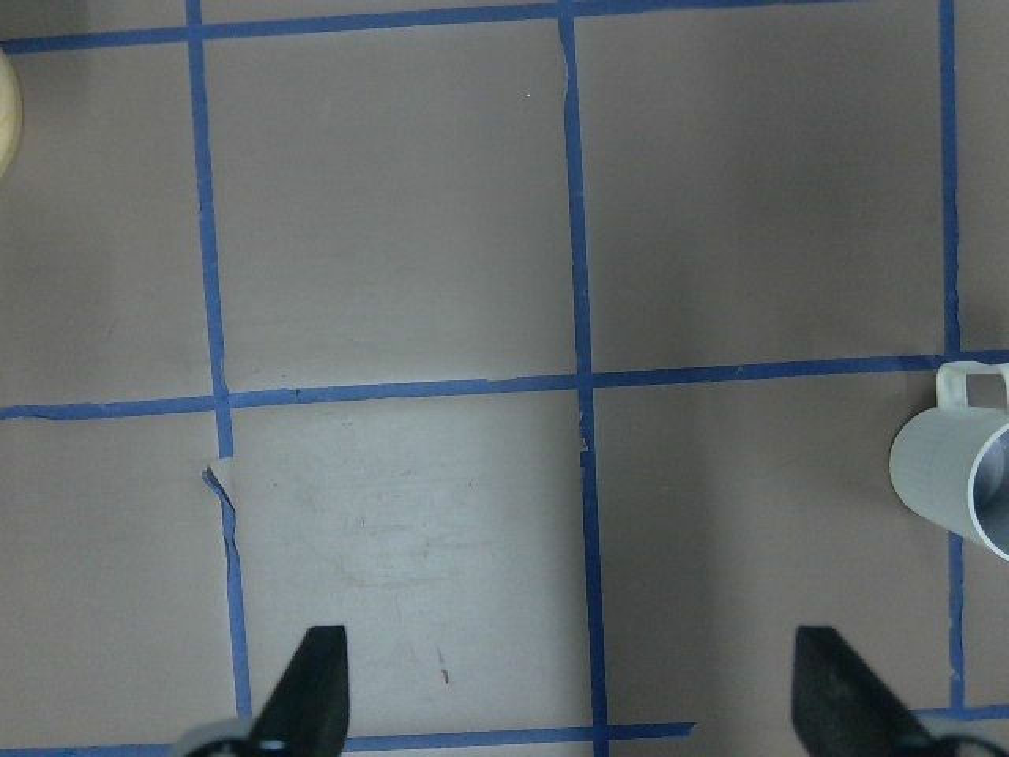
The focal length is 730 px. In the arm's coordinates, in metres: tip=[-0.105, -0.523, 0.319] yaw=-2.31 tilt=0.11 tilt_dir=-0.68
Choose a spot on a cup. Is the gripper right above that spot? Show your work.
Cup: at (948, 456)
Spot straight below the gripper: (535, 464)
Offset right in the picture ≈ 0.231 m
Offset up in the picture ≈ 0.008 m
Picture right, in the arm's axes = (cos(yaw), sin(yaw)) = (cos(-2.31), sin(-2.31)) = (-0.674, -0.739)
Picture up, in the arm's axes = (-sin(yaw), cos(yaw)) = (0.739, -0.674)
Move = offset right · picture right + offset up · picture up = 0.231 · (-0.674, -0.739) + 0.008 · (0.739, -0.674) = (-0.150, -0.176) m
New position = tip + move = (-0.105, -0.523) + (-0.150, -0.176) = (-0.255, -0.699) m
Distance to move = √((-0.150)² + (-0.176)²) = 0.231 m
Lined up (within 0.02 m)? 0.231 ≥ 0.02, so no
